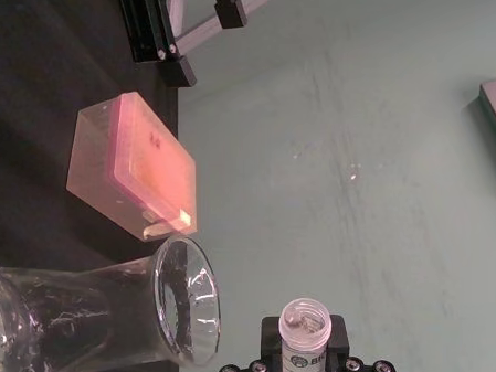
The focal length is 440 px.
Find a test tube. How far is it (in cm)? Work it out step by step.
Pixel: (305, 322)
Edges: (283, 357), (325, 357)
Size in pixels = 325 - 283 = 42 px
Physical size ≈ 1.4 cm
Depth = focal length × physical size / size in pixels = 440 × 1.4 / 42 = 14.7 cm
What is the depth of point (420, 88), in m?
0.887
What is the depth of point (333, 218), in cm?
81.2
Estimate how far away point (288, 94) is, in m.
0.968
